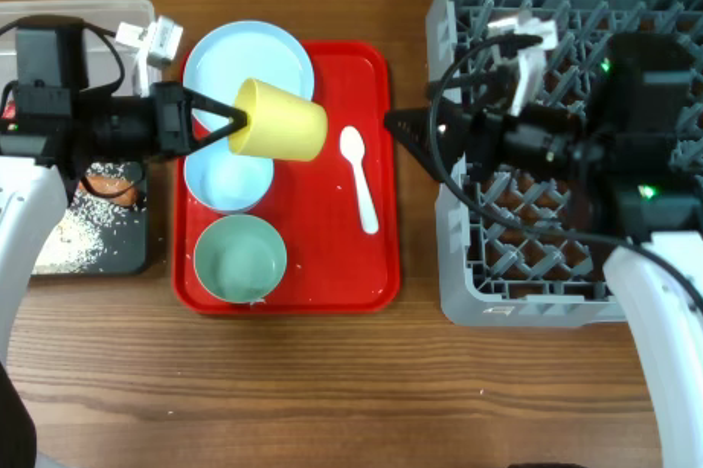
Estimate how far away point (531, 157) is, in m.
0.58
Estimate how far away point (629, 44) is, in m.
0.52
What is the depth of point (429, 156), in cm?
59.9
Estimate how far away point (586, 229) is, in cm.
51.2
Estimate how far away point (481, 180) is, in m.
0.59
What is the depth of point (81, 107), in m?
0.64
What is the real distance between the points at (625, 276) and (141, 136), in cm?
42.7
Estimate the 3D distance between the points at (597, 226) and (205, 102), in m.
0.37
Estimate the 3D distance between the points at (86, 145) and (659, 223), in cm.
45.1
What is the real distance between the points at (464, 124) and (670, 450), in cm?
27.5
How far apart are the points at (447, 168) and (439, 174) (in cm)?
1.0
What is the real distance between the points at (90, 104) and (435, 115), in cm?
31.2
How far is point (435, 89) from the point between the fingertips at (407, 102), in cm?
4.8
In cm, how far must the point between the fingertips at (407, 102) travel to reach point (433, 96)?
4.8
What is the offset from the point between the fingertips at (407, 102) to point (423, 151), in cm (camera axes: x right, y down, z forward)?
0.3, 5.4, -5.2
